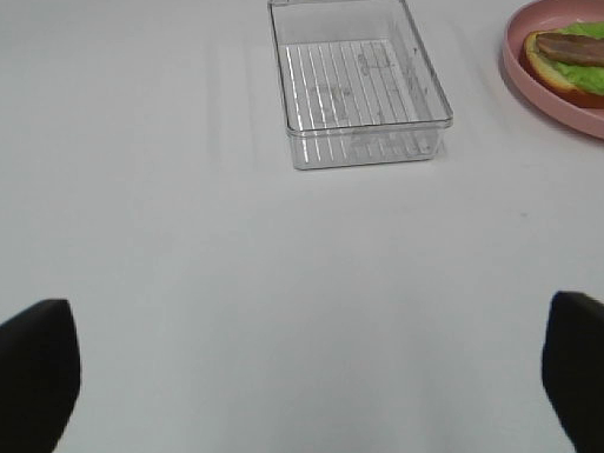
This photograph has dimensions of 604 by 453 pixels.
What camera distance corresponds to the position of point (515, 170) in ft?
1.584

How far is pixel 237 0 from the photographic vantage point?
62.6cm

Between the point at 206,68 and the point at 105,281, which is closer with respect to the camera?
the point at 105,281

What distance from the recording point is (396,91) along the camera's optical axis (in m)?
0.541

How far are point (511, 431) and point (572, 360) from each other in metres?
0.272

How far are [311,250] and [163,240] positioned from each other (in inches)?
4.34

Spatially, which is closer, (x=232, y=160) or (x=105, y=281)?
(x=105, y=281)

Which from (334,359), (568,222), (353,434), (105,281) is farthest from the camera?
(568,222)

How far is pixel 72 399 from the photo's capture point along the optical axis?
4.75 inches

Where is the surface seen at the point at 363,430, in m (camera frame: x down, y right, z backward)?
(0.120, 0.036, -0.354)

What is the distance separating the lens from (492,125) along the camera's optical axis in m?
0.514

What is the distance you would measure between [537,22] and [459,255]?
0.308 m

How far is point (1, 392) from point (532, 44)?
56.4 centimetres

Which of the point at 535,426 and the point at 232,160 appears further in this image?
the point at 232,160

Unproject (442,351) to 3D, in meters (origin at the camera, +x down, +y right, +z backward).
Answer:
(0.081, 0.091, -0.385)

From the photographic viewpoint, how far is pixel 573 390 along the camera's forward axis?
11.2 cm

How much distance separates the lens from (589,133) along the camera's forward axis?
498mm

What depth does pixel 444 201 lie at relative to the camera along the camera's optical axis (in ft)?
1.512

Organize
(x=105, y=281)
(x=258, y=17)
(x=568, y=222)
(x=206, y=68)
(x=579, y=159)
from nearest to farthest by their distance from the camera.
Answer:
(x=105, y=281), (x=568, y=222), (x=579, y=159), (x=206, y=68), (x=258, y=17)

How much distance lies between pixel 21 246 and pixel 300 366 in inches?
8.76

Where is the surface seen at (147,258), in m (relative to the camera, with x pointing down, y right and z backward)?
(0.023, -0.112, -0.426)

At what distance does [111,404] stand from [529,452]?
248 millimetres

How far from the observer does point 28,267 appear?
0.420 m
